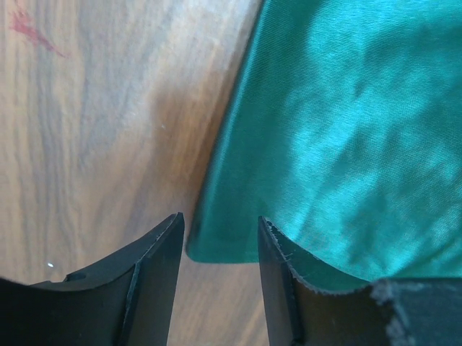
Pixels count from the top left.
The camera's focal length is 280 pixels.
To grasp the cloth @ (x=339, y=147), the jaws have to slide right.
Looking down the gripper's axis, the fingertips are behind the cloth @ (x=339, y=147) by 42 millimeters.
